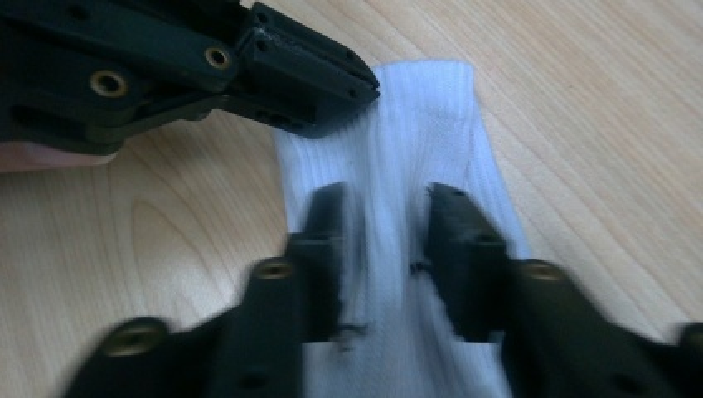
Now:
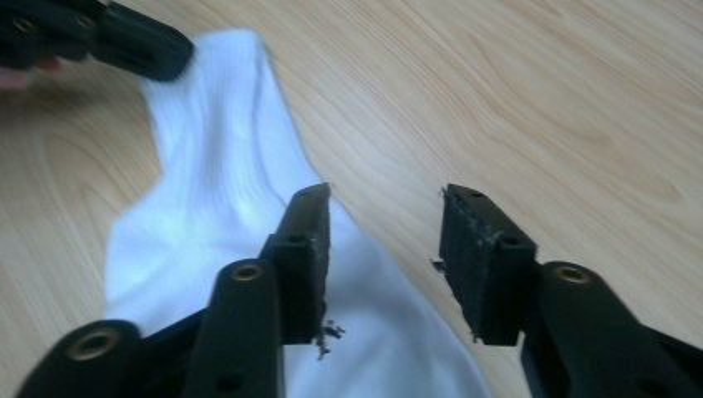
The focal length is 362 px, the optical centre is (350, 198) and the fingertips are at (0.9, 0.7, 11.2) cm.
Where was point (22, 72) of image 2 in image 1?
[101, 155]
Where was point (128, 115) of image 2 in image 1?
[249, 180]
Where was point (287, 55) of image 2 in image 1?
[507, 104]
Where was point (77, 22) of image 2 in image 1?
[205, 60]
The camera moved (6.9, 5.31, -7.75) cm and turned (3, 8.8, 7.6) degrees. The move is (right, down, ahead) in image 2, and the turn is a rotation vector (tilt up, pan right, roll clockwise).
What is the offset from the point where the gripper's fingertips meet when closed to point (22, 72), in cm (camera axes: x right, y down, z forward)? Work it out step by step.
Same point in image 1: (101, 155)
Lens distortion: small
With the camera's turn undone = (101, 155) rotated by (-3, -8.8, -7.6) degrees = (7, 211)
Disparity in y = 211 − 72 = 139 px
Pixels from centre = 211 − 198 = 13 px
Depth = (focal length × move down − pixels from centre × move ahead) ÷ disparity = (362 × 5.31 − 13 × (-7.75)) ÷ 139 = (1922.22 − (-100.75)) ÷ 139 = 2022.97 ÷ 139 = 14.6 cm
Right of the camera ≈ -13.4 cm
Down from the camera ≈ -5.1 cm
From the fingertips = (right, down, depth) − fingertips = (-13.4, -5.1, 14.6) − (0.9, 0.7, 11.2) = (-14.3, -5.8, 3.4) cm
If I closed now, would that point be between the fingertips? no
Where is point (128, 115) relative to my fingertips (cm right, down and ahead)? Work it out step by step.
Same point in image 1: (249, 180)
Lens distortion: small
With the camera's turn undone = (249, 180) rotated by (-3, -8.8, -7.6) degrees = (186, 217)
Disparity in y = 217 − 115 = 102 px
Pixels from centre = 217 − 198 = 19 px
Depth = (focal length × move down − pixels from centre × move ahead) ÷ disparity = (362 × 5.31 − 19 × (-7.75)) ÷ 102 = (1922.22 − (-147.25)) ÷ 102 = 2069.47 ÷ 102 = 20.3 cm
Right of the camera ≈ -12.6 cm
Down from the camera ≈ -4.7 cm
From the fingertips = (right, down, depth) − fingertips = (-12.6, -4.7, 20.3) − (0.9, 0.7, 11.2) = (-13.5, -5.4, 9.1) cm
If I closed now, would that point be between the fingertips? no
